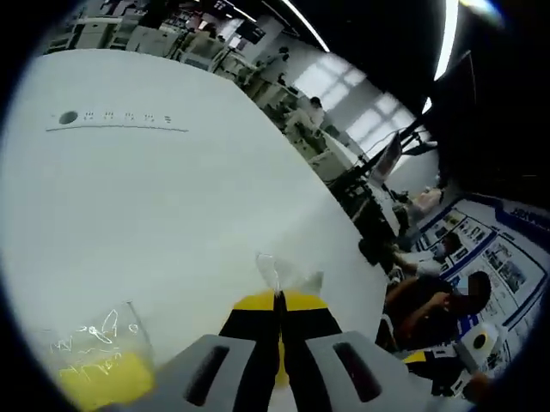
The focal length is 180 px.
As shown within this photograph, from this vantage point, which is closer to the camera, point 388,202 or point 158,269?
point 158,269

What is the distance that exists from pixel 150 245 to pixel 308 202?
1.202ft

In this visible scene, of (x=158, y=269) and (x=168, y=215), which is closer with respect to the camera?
(x=158, y=269)

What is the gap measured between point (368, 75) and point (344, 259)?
529.3 cm

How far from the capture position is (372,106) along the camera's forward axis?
12.135ft

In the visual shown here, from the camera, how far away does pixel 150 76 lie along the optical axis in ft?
1.076

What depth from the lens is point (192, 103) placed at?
1.248 ft

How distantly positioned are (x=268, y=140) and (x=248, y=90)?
3375 mm

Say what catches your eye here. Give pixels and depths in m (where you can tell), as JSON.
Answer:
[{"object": "plastic wrap", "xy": [279, 273], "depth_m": 0.246}, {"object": "wrapped block", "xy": [96, 379]}]

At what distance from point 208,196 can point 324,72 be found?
5547 mm

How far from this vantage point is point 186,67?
55.7 centimetres

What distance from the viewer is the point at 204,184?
25.7cm

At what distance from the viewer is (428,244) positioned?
8.219ft

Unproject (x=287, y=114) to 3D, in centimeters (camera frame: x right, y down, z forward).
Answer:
(18.6, -194.4, 352.3)

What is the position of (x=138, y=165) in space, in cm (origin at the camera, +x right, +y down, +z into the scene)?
(-18.9, -5.5, 18.8)

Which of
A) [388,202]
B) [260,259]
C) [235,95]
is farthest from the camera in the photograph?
[388,202]

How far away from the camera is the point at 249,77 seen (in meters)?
2.975

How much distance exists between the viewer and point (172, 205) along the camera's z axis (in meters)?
0.197
